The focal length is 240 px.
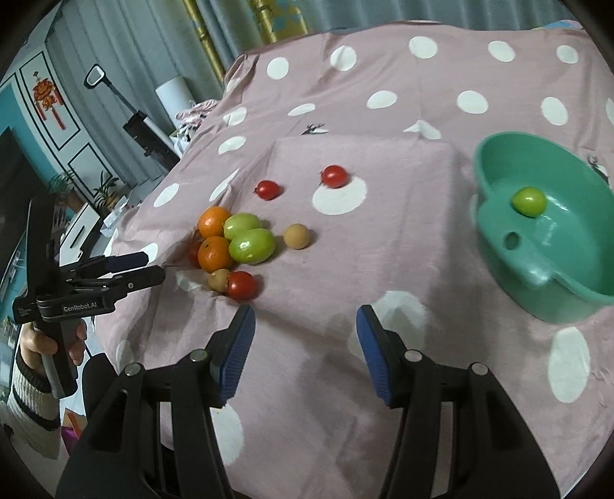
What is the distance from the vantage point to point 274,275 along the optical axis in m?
0.234

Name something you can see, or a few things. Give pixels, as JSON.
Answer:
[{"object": "green plastic basin", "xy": [576, 245]}, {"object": "striped sleeve", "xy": [32, 408]}]

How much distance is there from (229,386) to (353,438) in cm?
10.4

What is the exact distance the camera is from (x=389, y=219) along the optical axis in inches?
8.93

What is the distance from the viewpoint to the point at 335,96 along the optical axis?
1.595 feet

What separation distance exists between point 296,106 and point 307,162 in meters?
0.320

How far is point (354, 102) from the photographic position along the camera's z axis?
1.484 feet

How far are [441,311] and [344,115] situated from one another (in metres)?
0.434

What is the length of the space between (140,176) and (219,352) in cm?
242.7

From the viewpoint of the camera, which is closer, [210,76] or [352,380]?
[352,380]

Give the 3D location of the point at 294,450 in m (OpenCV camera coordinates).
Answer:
(-0.010, 0.139, 0.120)

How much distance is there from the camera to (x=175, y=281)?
0.224 meters

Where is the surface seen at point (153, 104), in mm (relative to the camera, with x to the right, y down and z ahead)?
(-1043, -983, 1090)

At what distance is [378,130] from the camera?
35.2 cm

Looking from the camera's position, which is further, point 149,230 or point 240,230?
point 149,230

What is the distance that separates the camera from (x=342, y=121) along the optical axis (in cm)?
41.2

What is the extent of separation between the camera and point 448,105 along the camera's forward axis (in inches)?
13.61

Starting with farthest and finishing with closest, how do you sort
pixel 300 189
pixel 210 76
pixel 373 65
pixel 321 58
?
1. pixel 210 76
2. pixel 321 58
3. pixel 373 65
4. pixel 300 189
